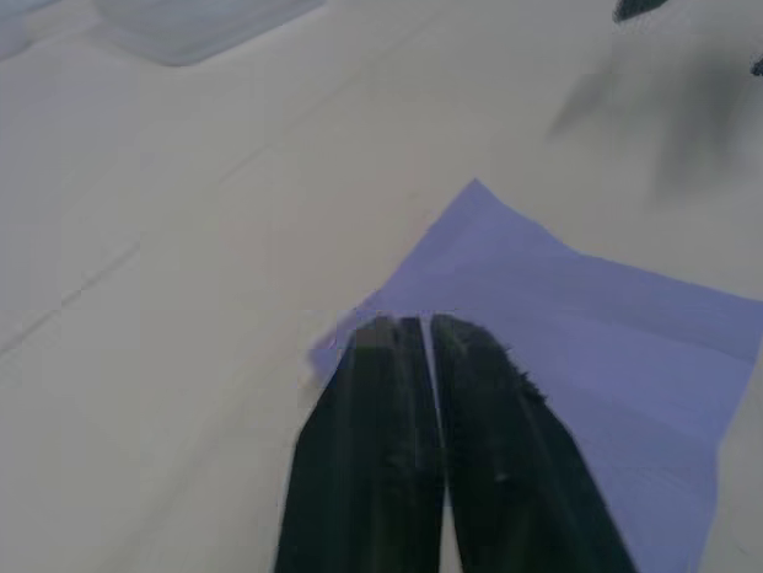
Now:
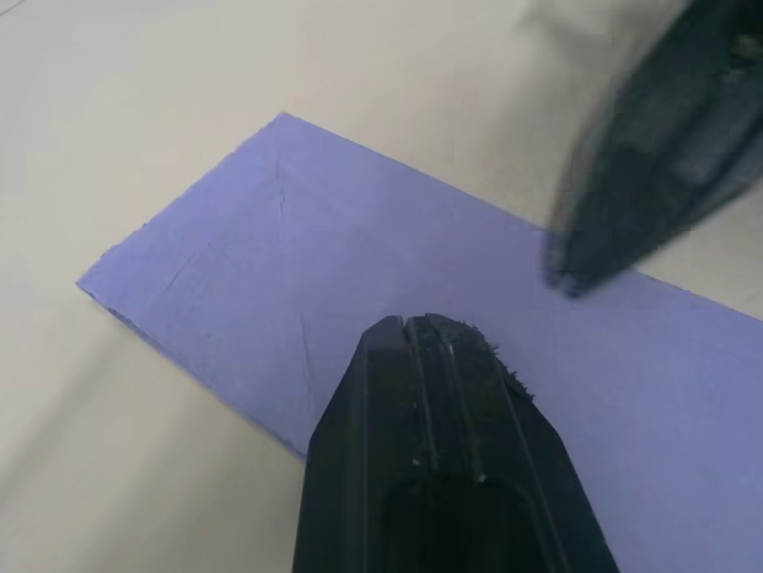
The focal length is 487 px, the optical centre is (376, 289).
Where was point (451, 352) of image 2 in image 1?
on the gripper
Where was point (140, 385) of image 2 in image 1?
hidden
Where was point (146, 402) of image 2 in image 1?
hidden
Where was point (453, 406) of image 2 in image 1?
on the gripper
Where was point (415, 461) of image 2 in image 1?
on the gripper
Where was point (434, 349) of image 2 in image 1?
on the gripper
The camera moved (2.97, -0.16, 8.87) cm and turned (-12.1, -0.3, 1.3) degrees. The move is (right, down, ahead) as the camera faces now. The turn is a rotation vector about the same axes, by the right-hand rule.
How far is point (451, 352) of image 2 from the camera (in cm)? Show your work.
In image 1: it moves with the camera, so can't triangulate
Estimated depth ≈ 7.3 cm
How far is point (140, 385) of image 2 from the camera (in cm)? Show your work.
In image 1: hidden, so can't triangulate
Estimated depth ≈ 10.5 cm
